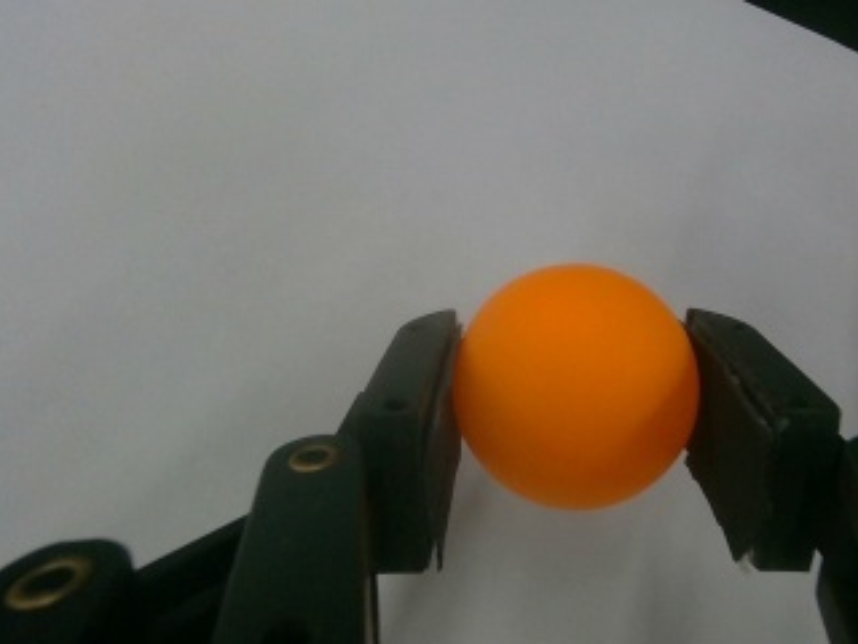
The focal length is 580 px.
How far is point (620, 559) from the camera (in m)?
0.137
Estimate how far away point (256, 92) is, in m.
0.189
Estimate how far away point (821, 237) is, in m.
0.211
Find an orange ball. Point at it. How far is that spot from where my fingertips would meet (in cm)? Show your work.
Where the fingertips would meet: pixel (564, 361), depth: about 11.4 cm
Orange ball: pixel (575, 385), depth: about 7.1 cm
Forward = object depth - fingertip depth = 7.1 - 11.4 = -4.3 cm
Right of the fingertips: about -0.2 cm
Down from the fingertips: about 0.0 cm
Straight-line distance = sqrt(forward^2 + right^2 + down^2) = sqrt((-4.3)^2 + (-0.2)^2 + 0.0^2) = 4.3 cm
